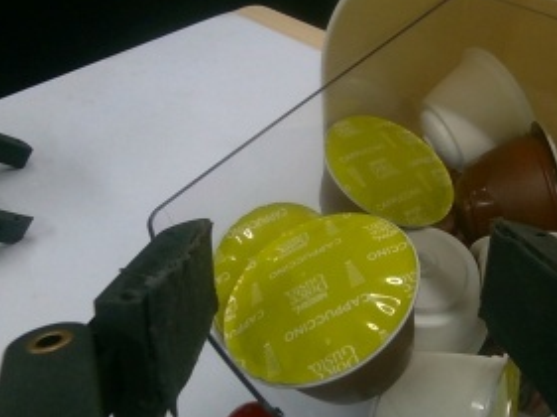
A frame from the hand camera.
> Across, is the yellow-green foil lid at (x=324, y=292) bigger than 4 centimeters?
Yep.
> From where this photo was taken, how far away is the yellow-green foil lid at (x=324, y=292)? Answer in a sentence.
Relative to the camera, the yellow-green foil lid at (x=324, y=292) sits at a depth of 0.107 meters.
